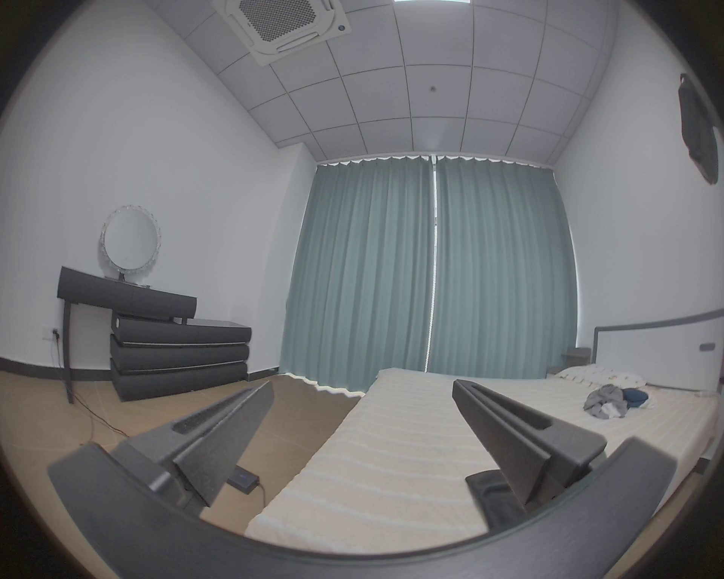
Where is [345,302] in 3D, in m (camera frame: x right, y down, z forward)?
(-0.166, 0.140, 2.096)

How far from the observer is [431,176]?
2070 mm

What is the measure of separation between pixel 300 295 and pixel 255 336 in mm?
691

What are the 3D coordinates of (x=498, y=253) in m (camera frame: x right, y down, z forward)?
(1.406, -0.376, 1.737)

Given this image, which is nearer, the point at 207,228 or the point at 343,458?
the point at 343,458

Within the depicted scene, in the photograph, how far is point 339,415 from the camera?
1416mm

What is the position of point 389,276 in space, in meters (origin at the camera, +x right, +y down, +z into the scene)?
(0.295, -0.142, 2.014)

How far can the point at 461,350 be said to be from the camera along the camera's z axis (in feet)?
5.524

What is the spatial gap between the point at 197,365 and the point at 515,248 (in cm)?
313.2

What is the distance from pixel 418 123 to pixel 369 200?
1055 millimetres

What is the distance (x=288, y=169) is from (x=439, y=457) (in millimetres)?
2826

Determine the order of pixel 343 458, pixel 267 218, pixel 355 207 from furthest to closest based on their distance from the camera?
pixel 355 207
pixel 267 218
pixel 343 458

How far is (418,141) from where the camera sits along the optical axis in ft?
6.409

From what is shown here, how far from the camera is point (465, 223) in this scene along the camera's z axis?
1.882 m

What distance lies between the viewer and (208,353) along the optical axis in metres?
1.343

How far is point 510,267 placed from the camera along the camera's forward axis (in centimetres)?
167.9

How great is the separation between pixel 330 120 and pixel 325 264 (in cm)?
168.8

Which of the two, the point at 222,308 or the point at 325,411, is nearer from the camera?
the point at 325,411

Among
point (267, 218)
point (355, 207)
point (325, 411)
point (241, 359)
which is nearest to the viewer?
point (325, 411)

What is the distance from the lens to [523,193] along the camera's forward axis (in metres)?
1.740

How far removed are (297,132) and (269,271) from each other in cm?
176.7

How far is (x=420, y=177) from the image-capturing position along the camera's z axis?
2.113 metres

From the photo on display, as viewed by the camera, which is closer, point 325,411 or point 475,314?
point 325,411
